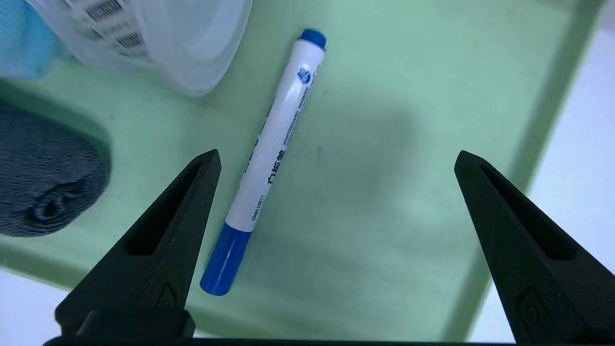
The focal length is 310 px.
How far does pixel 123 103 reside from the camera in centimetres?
17.6

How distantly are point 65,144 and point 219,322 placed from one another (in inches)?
4.84

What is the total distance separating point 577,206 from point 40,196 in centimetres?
27.8

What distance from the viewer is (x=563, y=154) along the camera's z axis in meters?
0.18

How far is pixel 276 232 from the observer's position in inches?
7.10

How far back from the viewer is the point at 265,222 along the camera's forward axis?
0.18 meters

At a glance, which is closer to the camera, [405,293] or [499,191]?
[499,191]

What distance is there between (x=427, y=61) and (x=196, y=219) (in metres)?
0.15

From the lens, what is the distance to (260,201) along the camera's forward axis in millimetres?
167

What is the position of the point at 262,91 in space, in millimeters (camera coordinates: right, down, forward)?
(-27, -48, 176)

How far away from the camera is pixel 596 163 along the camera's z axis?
18.1cm

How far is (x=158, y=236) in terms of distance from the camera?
88 millimetres

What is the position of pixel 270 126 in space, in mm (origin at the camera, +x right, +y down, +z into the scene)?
(-20, -26, 160)

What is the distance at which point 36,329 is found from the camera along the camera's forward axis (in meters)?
0.19

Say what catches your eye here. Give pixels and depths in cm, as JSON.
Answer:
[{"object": "marker", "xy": [269, 154], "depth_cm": 16.3}]

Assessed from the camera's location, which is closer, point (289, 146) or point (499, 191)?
point (499, 191)

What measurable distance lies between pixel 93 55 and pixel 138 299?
8.7 centimetres

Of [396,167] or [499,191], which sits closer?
[499,191]
